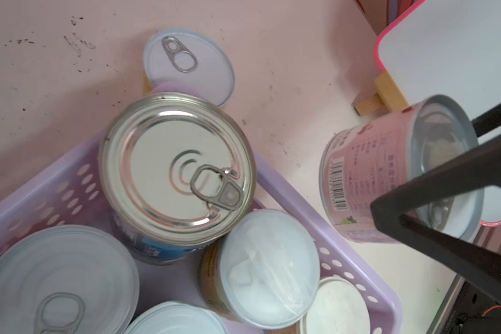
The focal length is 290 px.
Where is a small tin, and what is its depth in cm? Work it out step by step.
Location: (178, 171)
Edges: (157, 93), (198, 250)
Span in pixels = √((198 - 157)² + (250 - 93)²) = 162 px
True span ≈ 8.7 cm
Distance from the camera = focal length × true span / span in pixels = 290 × 8.7 / 162 = 15.6 cm
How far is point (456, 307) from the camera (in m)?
0.384
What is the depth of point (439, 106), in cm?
16.0
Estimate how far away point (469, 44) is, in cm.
33.7
